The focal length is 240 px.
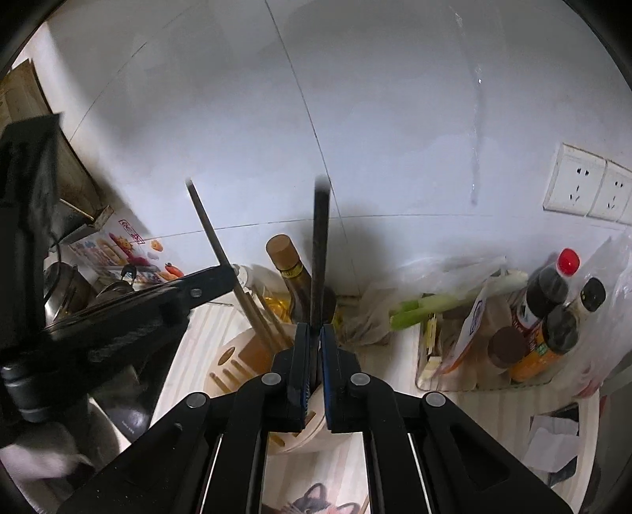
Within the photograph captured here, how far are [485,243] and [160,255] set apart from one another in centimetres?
61.4

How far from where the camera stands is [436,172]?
0.210m

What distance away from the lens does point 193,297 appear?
4.73 inches

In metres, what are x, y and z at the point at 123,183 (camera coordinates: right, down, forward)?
(-0.334, -0.147, 0.303)

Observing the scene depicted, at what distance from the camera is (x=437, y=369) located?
28.0 centimetres

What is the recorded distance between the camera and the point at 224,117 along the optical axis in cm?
20.4

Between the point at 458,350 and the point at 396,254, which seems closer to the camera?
the point at 458,350

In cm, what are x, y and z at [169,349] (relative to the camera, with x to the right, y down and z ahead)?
(-37.8, 20.4, 51.8)

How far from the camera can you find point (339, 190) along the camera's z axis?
260mm

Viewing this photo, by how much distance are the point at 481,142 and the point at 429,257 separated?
0.570 feet

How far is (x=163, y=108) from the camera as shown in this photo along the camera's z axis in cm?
19.3

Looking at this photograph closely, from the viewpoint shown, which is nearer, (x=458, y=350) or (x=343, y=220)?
(x=458, y=350)

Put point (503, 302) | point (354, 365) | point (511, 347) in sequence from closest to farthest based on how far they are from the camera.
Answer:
point (354, 365) → point (511, 347) → point (503, 302)

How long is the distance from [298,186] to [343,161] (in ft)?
0.206

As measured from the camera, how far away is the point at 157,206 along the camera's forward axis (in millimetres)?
339

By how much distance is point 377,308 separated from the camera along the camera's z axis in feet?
1.249

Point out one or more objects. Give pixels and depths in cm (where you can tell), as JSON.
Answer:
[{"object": "slanted chopstick", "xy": [221, 253]}, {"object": "clear tray", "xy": [427, 376]}, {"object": "dark chopstick", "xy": [321, 253]}, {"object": "round wooden utensil holder", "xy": [237, 352], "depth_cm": 24.8}]
